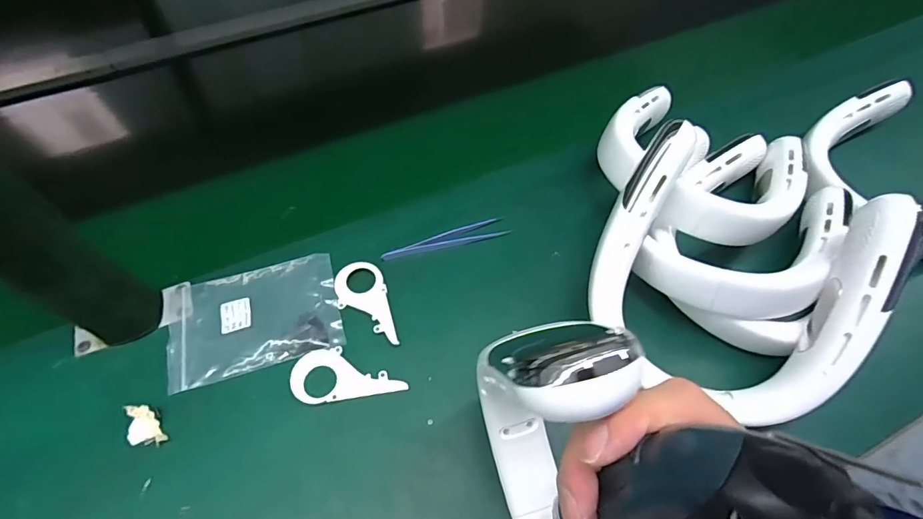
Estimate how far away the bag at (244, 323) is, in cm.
41.8
